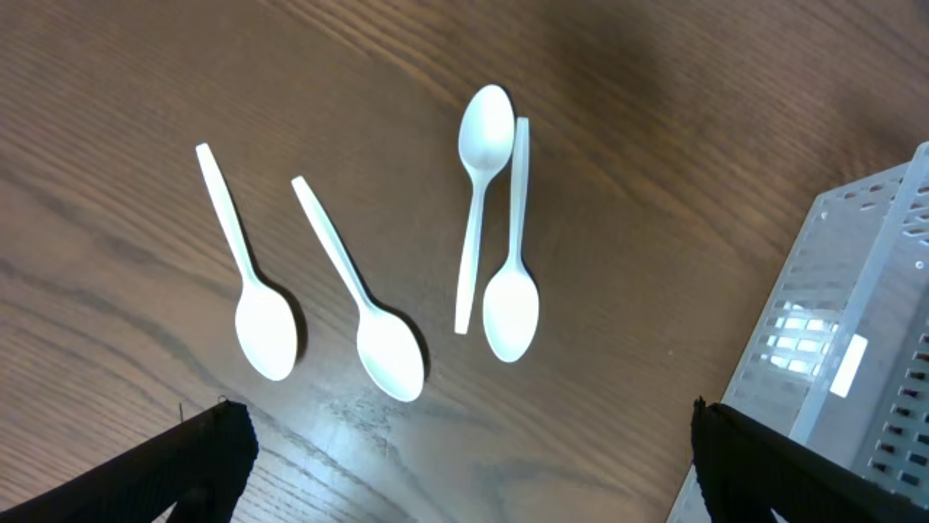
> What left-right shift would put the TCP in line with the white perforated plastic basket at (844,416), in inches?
10.5 in right, roughly.
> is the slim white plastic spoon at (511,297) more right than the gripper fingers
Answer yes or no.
yes
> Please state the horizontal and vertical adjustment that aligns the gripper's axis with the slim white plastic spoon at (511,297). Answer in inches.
It's 1.2 in right and 3.5 in down.
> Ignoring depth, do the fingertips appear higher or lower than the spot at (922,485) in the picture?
In the picture, the fingertips appear higher than the spot at (922,485).
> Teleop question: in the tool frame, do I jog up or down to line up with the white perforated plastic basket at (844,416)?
It's down.
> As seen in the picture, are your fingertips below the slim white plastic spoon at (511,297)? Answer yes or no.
Yes.
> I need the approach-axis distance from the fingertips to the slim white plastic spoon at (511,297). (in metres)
0.203 m ahead.
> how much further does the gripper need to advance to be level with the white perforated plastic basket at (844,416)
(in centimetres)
Something like 17.8 cm.
